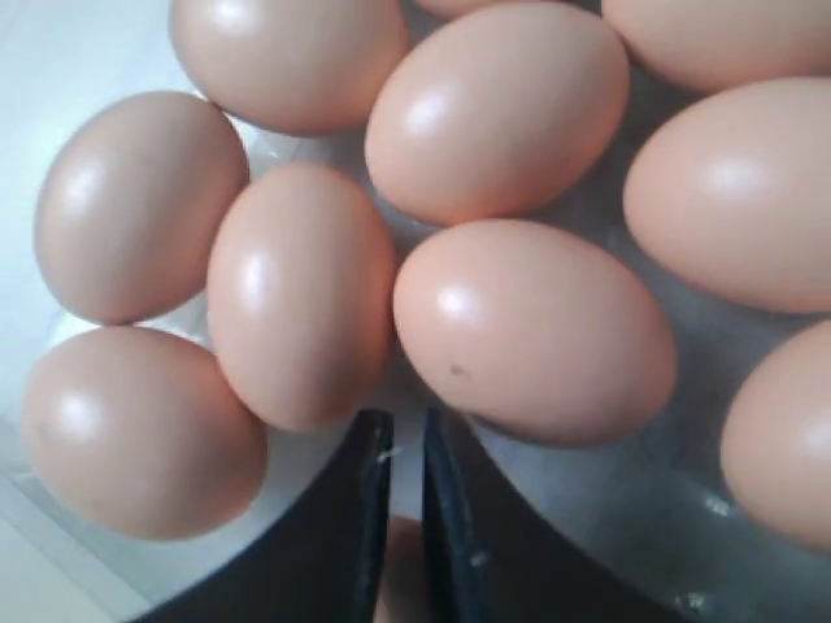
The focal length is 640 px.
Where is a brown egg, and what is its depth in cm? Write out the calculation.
Position in the image: (503, 107)
Edges: (385, 195), (610, 30)
Span in the image = sqrt((610 - 385)**2 + (195 - 30)**2) = 279 px
Actual span ~ 5.4 cm
Distance = focal length * actual span / span in the image = 640 * 5.4 / 279 = 12.4 cm
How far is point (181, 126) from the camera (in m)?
0.138
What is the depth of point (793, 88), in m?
0.109
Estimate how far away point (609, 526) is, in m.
0.146
